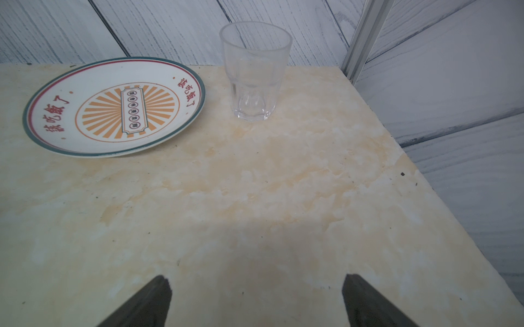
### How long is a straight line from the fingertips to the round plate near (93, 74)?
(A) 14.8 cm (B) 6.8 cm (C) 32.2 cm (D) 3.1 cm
C

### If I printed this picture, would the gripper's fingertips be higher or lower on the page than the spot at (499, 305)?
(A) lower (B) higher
B

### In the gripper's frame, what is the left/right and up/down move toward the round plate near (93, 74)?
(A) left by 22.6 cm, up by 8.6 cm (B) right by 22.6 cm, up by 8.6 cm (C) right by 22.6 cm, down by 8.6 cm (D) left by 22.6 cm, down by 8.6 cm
A

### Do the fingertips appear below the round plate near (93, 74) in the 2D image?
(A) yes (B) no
A

